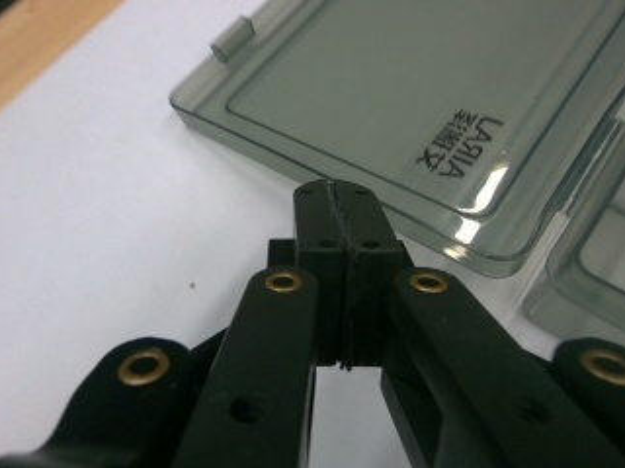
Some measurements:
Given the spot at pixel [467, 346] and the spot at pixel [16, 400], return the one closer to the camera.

Closer: the spot at pixel [467, 346]

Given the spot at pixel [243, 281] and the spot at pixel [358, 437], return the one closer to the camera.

Closer: the spot at pixel [358, 437]

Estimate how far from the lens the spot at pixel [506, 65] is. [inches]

The depth is 6.2 inches.

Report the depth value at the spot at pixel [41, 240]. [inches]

6.1 inches.

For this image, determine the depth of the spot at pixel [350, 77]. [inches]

That's 6.5 inches.

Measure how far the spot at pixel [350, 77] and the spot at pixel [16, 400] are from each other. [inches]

I'd say 6.4 inches.

